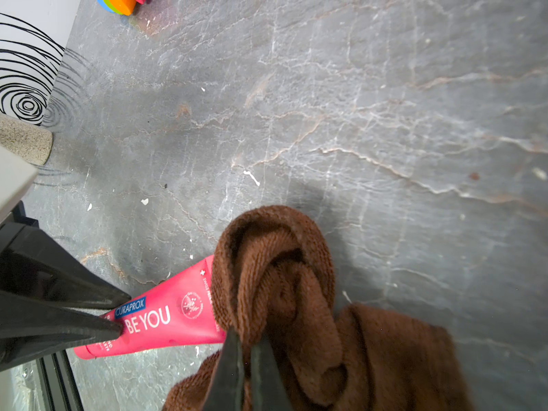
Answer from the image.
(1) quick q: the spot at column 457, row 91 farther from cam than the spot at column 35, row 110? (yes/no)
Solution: No
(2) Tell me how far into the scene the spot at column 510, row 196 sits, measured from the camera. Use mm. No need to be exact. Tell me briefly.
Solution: Somewhere near 90 mm.
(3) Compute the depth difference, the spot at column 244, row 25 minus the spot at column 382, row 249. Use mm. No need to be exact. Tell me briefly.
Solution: By about 64 mm.
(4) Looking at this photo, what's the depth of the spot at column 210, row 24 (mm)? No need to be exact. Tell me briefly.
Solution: That's 190 mm.
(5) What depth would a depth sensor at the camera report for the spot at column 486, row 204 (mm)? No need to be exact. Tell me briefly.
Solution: Roughly 93 mm from the viewpoint.
